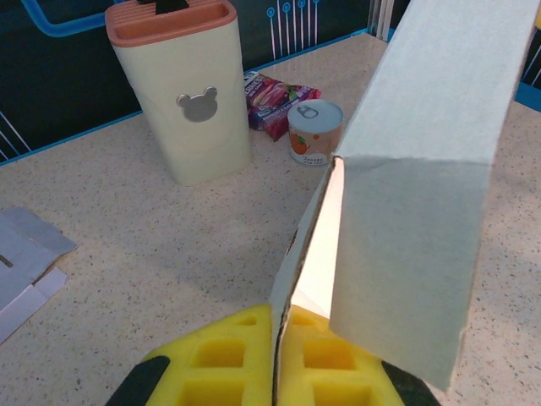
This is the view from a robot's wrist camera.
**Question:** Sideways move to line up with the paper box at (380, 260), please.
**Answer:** right: 1.9cm

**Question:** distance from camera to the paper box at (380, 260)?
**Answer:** approx. 5.8cm

